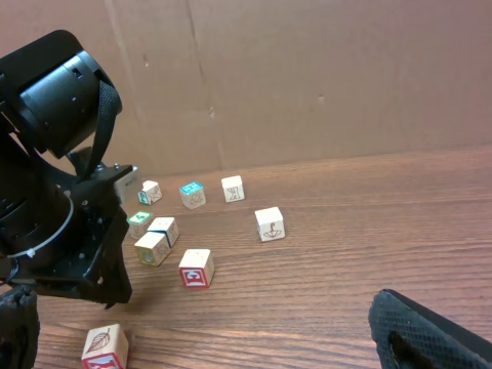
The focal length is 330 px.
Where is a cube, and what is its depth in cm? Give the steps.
Location: (107, 343)
Endpoints: (84, 346), (127, 346)
Size in the image = 127 - 84 = 43 px
True size: about 3.7 cm
Distance from the camera = focal length * true size / size in the image = 330 * 3.7 / 43 = 28.4 cm
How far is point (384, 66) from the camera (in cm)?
51.7
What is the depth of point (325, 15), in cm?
50.6
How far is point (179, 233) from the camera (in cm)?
48.3
